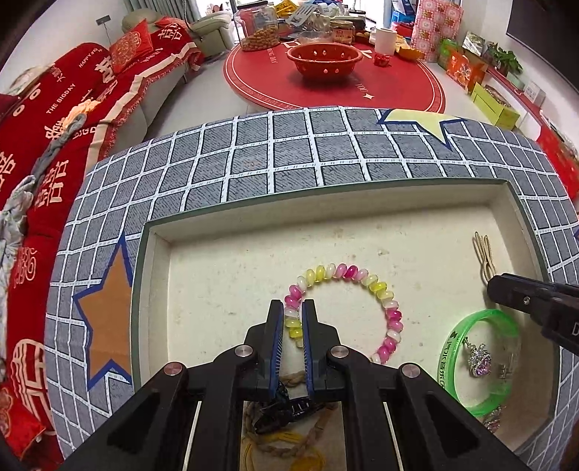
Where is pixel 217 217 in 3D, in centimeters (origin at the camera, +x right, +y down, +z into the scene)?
(-4.7, -1.2, 14.4)

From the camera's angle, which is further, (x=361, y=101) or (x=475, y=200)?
(x=361, y=101)

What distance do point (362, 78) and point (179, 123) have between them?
120.5 cm

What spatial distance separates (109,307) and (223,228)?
0.133 metres

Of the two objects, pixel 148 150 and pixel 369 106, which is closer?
pixel 148 150

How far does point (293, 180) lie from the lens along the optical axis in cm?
18.2

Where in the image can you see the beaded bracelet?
[346, 309]

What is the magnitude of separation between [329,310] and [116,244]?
205 millimetres

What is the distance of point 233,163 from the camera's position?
20.0cm

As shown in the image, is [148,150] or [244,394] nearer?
[244,394]

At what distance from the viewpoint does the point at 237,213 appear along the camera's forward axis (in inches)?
5.63

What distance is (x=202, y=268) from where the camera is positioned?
0.153m

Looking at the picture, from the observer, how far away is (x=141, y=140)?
96.6 cm

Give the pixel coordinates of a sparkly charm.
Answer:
(479, 358)

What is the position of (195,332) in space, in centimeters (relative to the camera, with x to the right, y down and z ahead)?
(-6.3, 6.4, 13.4)

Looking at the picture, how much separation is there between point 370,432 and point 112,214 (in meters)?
0.280

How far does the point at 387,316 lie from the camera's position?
0.123 metres

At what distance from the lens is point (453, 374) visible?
90 millimetres

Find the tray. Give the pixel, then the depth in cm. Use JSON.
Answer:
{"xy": [153, 291], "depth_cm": 13.6}

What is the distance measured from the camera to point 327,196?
0.137 metres
